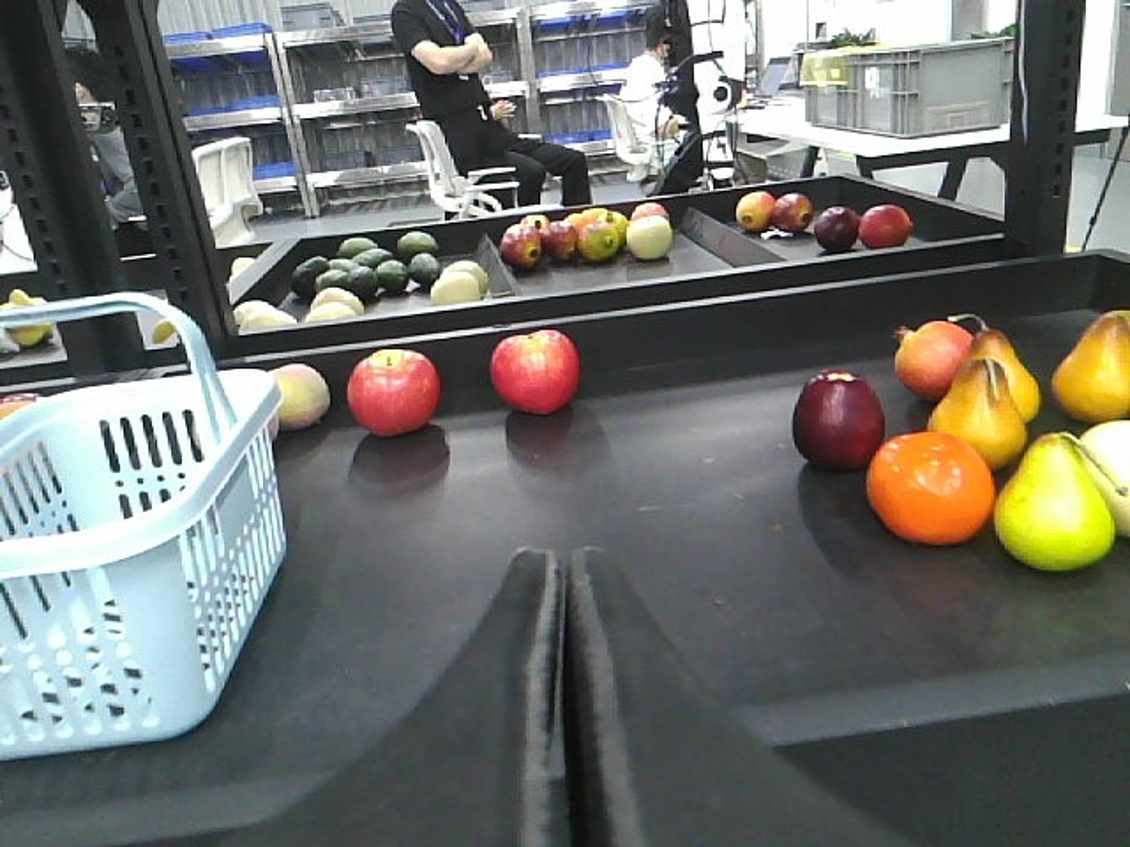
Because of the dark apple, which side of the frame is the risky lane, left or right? right
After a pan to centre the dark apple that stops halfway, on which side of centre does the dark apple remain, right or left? right
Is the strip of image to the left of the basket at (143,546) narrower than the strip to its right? yes
